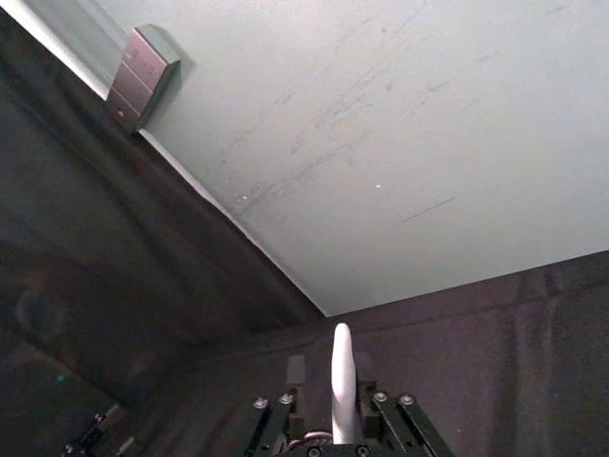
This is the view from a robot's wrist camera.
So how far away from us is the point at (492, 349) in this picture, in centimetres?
30.6 cm
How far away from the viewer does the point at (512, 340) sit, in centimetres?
29.8 cm
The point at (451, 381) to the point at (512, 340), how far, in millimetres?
60 mm
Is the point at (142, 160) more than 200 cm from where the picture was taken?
nope
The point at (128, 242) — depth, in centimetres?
89.0 cm
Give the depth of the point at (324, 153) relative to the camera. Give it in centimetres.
73.6 cm
